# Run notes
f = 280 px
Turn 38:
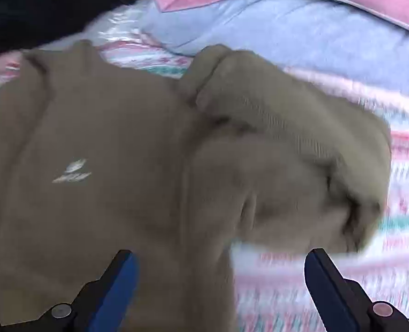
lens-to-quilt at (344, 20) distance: 0.338 m.
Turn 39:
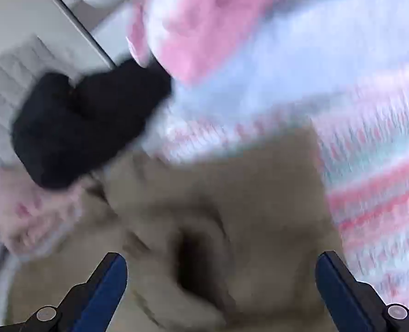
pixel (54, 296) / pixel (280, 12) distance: 0.537 m.
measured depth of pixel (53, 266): 0.444 m.
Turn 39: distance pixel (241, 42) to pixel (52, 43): 1.557 m.
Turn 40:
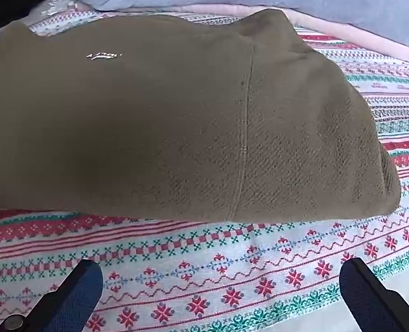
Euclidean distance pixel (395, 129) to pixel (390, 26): 0.285 m.
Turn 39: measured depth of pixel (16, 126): 0.678 m.
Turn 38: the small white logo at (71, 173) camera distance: 0.307 m.
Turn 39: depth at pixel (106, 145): 0.627 m.
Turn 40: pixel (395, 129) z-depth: 0.355 m.
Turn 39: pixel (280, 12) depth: 0.285 m.
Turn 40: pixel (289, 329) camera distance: 0.207 m.
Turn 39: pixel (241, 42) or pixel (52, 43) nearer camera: Pixel (241, 42).
